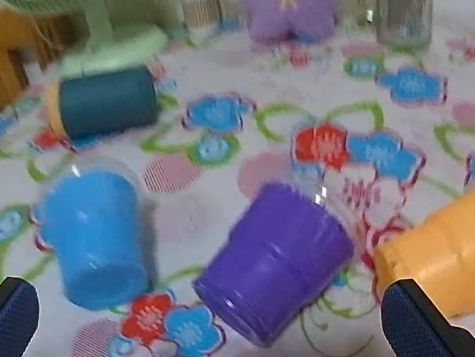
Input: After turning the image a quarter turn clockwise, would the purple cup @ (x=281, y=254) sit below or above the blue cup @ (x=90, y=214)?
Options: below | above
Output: below
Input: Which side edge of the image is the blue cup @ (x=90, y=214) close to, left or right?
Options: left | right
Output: left
